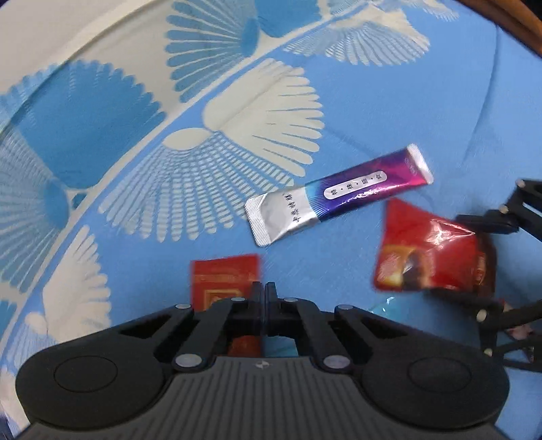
<question>Depth reading at the spot at 475,295?</question>
<answer>Around 10.7 cm.</answer>
<question>If I drew a straight line from the spot at 310,41 to the flat red square packet at 221,280, how long would it be?</question>
<answer>Approximately 30.5 cm.</answer>
<question>Can you tell if the spot at 247,292 is more than 7.6 cm away from the camera?</question>
<answer>yes</answer>
<question>How far is the spot at 192,268 from the spot at 319,207?</question>
<answer>Best guess: 10.2 cm.</answer>
<question>Identify whichever of the flat red square packet at 221,280 and the spot at 310,41 lies farther from the camera.</question>
<answer>I think the spot at 310,41.</answer>
<question>which is deeper the spot at 103,112 or the spot at 143,331</question>
<answer>Probably the spot at 103,112.</answer>
<question>Give me the depth of the spot at 319,207.</question>
<answer>Around 17.3 cm.</answer>
